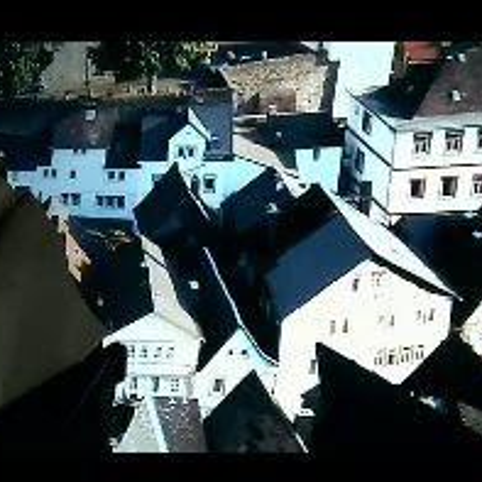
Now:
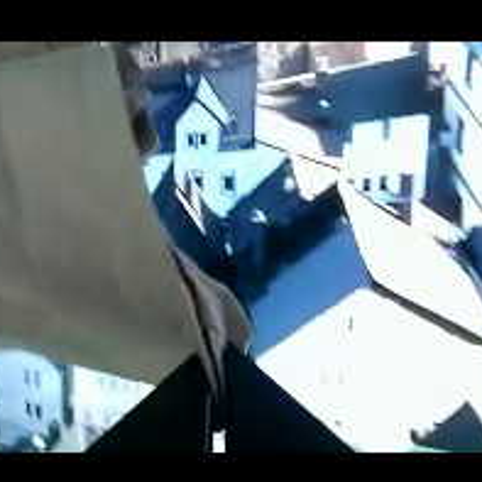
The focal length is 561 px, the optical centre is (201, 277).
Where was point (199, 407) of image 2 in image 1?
on the gripper
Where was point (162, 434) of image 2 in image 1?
on the gripper
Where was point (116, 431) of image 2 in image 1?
on the gripper
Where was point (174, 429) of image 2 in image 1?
on the gripper
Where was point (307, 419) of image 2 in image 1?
on the gripper
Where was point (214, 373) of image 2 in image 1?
on the gripper
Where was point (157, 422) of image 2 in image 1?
on the gripper
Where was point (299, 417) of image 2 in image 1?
on the gripper
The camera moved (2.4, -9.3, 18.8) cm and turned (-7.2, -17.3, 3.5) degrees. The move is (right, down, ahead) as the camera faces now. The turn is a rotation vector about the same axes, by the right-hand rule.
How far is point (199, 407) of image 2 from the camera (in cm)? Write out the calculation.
Same point in image 1: it moves with the camera, so can't triangulate
Depth by eye: about 12.2 cm
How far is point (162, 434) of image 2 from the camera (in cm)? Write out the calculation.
Same point in image 1: it moves with the camera, so can't triangulate
Depth by eye: about 10.8 cm
